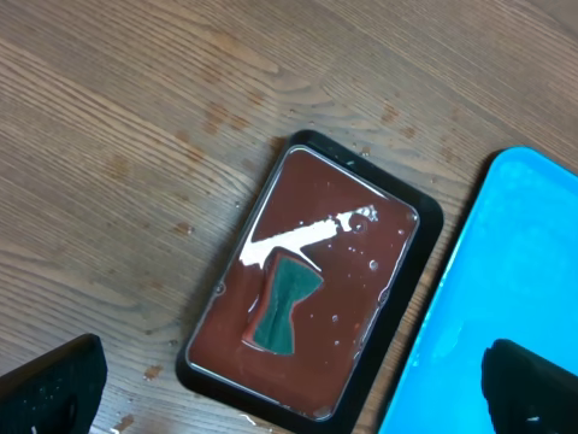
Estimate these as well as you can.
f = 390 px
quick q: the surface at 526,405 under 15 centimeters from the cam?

Yes

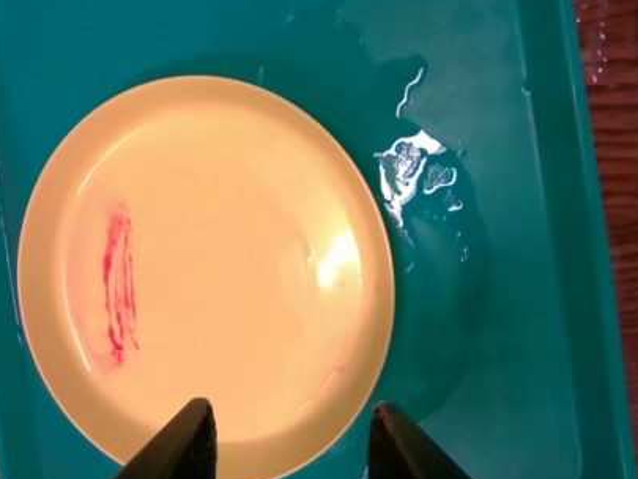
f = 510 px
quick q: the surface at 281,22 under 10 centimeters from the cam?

No

